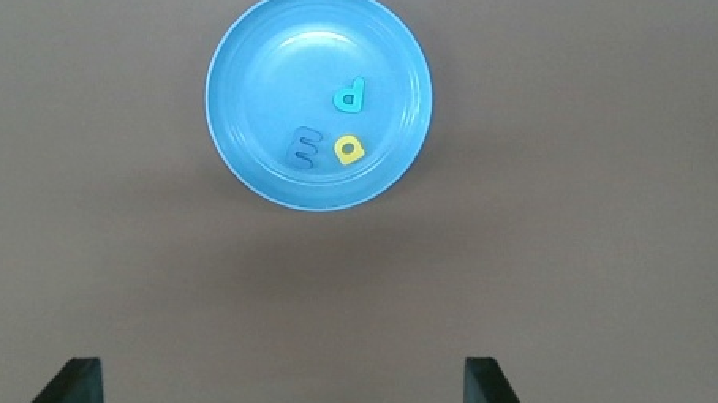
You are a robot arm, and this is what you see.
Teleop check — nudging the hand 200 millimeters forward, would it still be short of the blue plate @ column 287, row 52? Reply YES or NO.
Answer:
YES.
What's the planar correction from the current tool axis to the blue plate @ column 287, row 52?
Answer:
24 millimeters to the left, 105 millimeters up.
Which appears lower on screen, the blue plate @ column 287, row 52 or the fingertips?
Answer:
The fingertips.
